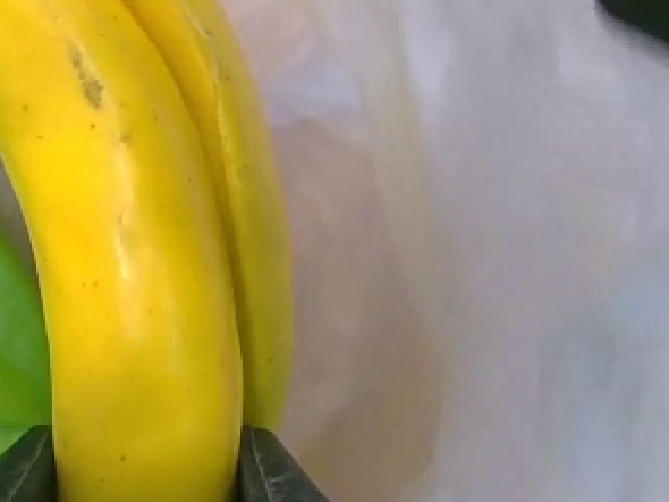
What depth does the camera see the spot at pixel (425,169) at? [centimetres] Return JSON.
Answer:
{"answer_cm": 20.5}
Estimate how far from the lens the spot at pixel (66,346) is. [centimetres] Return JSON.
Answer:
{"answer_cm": 11.9}
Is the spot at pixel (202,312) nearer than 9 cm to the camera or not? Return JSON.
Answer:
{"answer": false}
